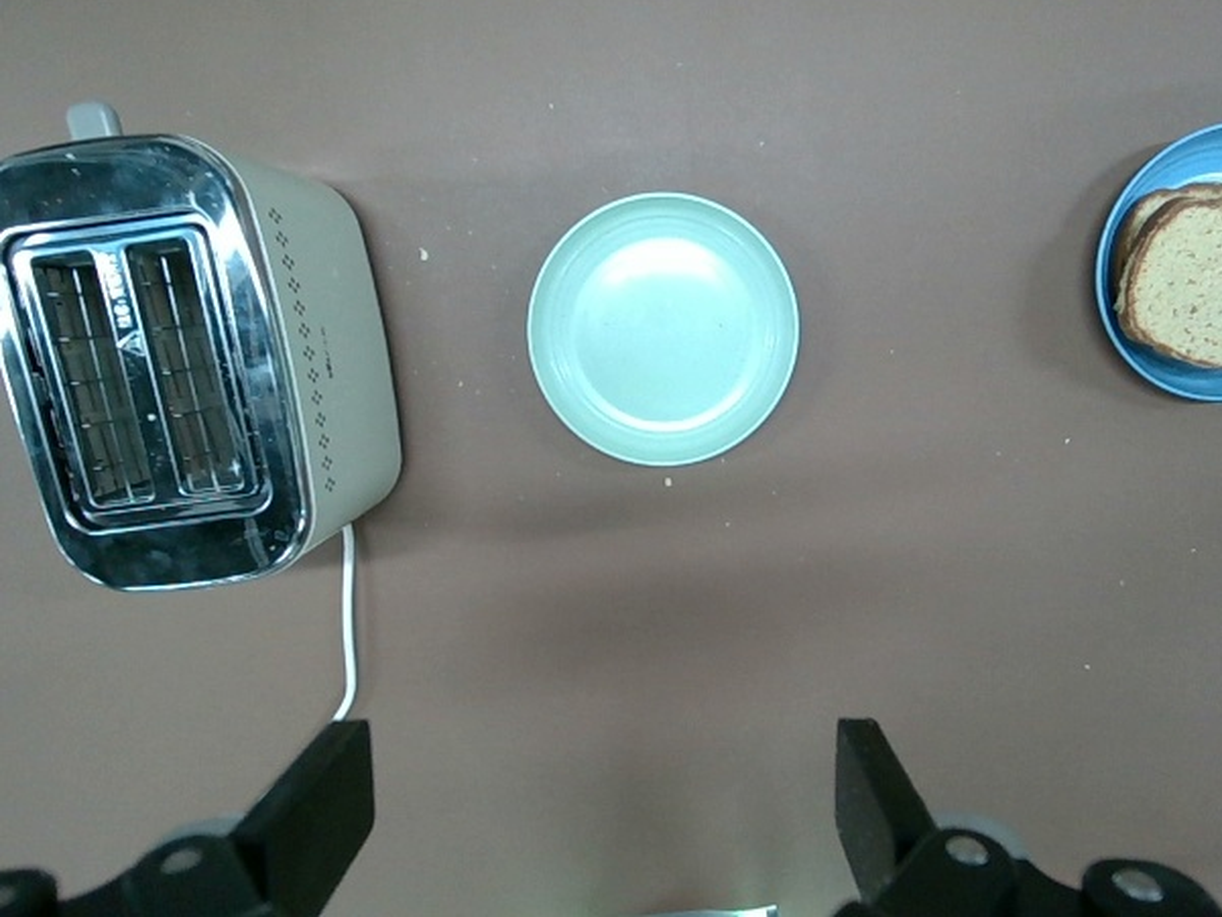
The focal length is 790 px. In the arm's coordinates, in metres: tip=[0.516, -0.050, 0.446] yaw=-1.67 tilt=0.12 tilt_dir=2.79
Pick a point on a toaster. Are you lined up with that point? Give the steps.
Toaster: pixel (196, 352)
Spot straight below the gripper: (660, 402)
Offset right in the image ≈ -0.253 m
Offset up in the image ≈ 0.060 m
Image right, in the arm's axes = (cos(yaw), sin(yaw)) = (cos(-1.67), sin(-1.67)) = (-0.099, -0.995)
Image up, in the arm's axes = (-sin(yaw), cos(yaw)) = (0.995, -0.099)
Move = offset right × image right + offset up × image up = -0.253 × (-0.099, -0.995) + 0.060 × (0.995, -0.099) = (0.085, 0.246) m
Target = tip + move = (0.516, -0.050) + (0.085, 0.246) = (0.601, 0.196) m
Length of the move = √(0.085² + 0.246²) = 0.260 m
Lined up (within 0.02 m)? 0.260 ≥ 0.02, so no
